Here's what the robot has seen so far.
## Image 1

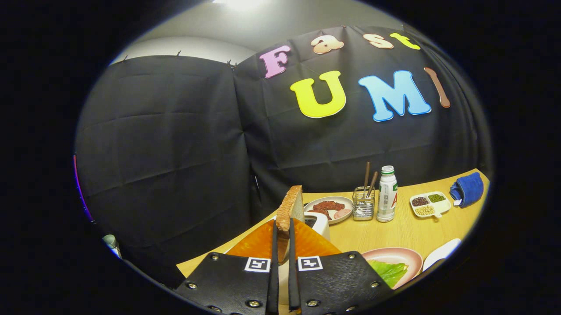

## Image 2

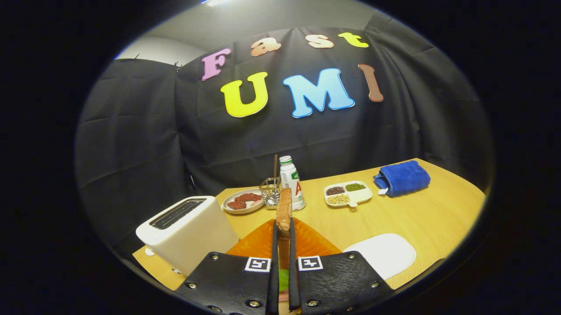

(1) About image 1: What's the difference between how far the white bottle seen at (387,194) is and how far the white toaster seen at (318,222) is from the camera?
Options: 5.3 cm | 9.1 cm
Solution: 9.1 cm
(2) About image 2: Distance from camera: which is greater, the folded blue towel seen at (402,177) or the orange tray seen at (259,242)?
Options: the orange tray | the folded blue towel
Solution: the folded blue towel
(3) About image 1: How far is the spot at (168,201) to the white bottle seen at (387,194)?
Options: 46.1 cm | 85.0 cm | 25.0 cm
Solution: 85.0 cm
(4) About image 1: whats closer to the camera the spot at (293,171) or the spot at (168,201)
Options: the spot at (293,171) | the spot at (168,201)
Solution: the spot at (168,201)
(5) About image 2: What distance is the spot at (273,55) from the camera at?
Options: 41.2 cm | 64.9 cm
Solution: 64.9 cm
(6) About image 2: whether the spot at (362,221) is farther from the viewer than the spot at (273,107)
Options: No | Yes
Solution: No
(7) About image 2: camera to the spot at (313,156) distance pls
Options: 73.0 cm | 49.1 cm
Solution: 73.0 cm
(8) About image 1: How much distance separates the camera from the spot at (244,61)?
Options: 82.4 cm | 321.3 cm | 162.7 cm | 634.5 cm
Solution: 82.4 cm
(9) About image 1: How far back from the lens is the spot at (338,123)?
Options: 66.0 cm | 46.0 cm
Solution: 66.0 cm
